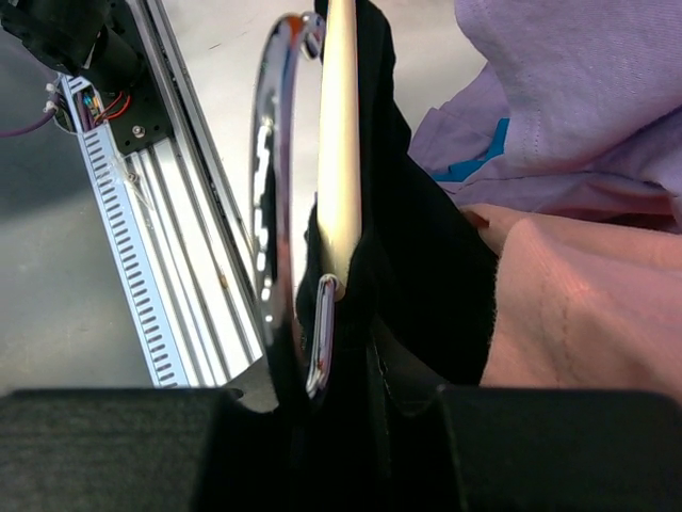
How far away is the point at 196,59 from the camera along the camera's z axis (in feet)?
1.627

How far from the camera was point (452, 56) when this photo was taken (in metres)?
0.443

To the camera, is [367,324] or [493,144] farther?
[493,144]

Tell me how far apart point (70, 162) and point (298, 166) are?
0.292 m

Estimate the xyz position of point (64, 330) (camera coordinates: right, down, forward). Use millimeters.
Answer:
(-326, 81, 480)

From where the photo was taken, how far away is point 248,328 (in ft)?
1.456

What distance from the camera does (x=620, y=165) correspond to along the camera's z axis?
18.2cm

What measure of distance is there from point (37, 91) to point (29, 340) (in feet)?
1.036

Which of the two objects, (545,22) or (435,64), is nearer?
(545,22)

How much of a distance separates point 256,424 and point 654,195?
189 mm

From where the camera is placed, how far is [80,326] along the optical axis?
0.477m

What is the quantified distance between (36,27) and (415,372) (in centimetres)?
46.7

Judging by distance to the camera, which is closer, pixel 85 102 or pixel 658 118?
pixel 658 118

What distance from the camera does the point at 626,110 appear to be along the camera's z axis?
0.467 feet

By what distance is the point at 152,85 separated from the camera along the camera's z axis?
0.492 m

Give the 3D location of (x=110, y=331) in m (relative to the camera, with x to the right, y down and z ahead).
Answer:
(-0.267, 0.080, 0.470)

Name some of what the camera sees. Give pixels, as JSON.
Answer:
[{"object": "cream hanger", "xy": [340, 139]}, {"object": "black t-shirt", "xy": [426, 267]}]

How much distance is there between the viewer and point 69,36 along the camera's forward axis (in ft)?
1.270
